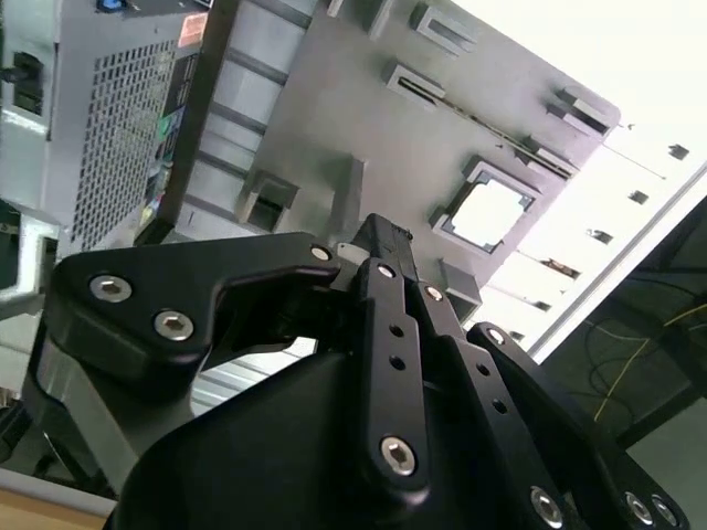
### Distance of the spot at pixel (646, 350) from the lens? (in mm)
1465 millimetres, roughly.

### The spot at pixel (390, 480): less than 130 millimetres from camera?
Yes

### What's the front-to-back distance from the spot at pixel (31, 101) to the spot at pixel (193, 155), relative to the camera? (in mm)
Estimated 167 millimetres.

